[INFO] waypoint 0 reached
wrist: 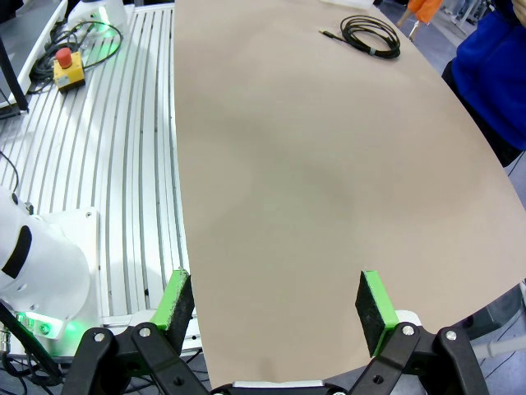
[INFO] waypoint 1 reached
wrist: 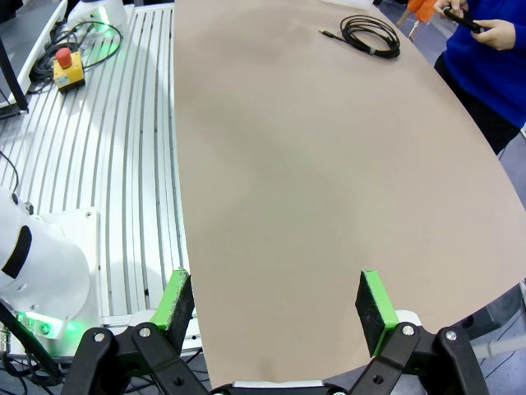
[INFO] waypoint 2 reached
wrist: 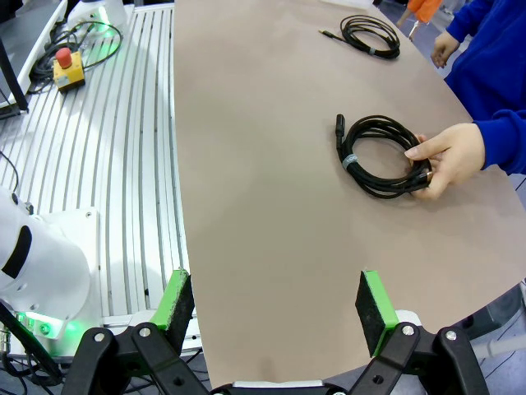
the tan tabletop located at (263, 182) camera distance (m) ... 0.357
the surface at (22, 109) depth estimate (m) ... 0.477
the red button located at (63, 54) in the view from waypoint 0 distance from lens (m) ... 0.512
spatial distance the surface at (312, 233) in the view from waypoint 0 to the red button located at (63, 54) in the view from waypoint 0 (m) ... 0.668
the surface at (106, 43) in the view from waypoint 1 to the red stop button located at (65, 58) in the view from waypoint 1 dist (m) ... 0.220
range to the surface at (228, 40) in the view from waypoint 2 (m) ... 0.501
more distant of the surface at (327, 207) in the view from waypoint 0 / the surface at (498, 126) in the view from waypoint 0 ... surface at (498, 126) in the view from waypoint 0
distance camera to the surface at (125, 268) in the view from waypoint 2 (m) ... 0.423
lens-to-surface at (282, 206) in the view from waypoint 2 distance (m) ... 0.345
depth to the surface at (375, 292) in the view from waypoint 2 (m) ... 0.113
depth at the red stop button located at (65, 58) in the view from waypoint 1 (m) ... 0.523
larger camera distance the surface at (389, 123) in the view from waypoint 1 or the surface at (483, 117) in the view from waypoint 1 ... surface at (483, 117) in the view from waypoint 1
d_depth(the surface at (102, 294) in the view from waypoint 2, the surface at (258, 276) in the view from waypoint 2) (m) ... 0.095
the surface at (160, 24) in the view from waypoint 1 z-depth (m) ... 0.773
